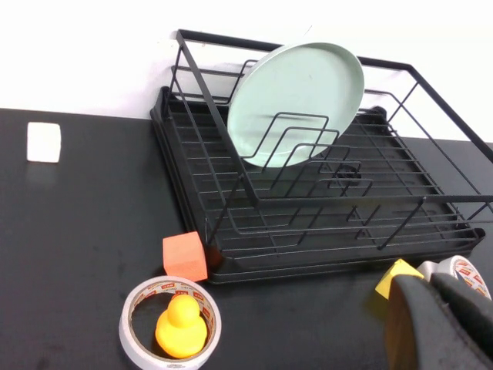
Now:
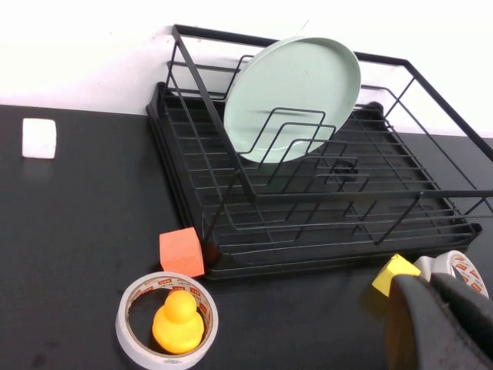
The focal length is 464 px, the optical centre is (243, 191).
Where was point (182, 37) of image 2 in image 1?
[186, 42]
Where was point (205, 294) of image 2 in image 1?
[208, 298]
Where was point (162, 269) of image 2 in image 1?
[165, 273]
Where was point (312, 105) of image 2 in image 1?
[315, 109]
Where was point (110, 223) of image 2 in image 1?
[114, 227]
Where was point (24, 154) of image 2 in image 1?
[29, 158]
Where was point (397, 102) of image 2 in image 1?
[401, 107]
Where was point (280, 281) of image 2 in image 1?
[282, 286]
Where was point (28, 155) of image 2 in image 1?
[32, 159]
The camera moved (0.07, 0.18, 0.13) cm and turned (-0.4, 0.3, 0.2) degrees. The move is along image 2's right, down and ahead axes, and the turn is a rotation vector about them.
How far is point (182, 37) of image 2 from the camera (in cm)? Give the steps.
Match in image 1: (186, 42)
Lens distortion: small
Corrected for the turn = (186, 42) rotated by (0.4, -0.3, -0.2) degrees = (183, 39)
Shift in y = 39 − 37 = 2 px, too small to triangulate
Depth by eye ≈ 64.0 cm
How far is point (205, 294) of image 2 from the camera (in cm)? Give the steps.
Match in image 1: (208, 298)
Lens distortion: small
Corrected for the turn = (208, 298) rotated by (0.4, -0.3, -0.2) degrees = (206, 295)
Shift in x = 206 − 205 = 1 px, too small to triangulate
Depth by eye ≈ 47.1 cm
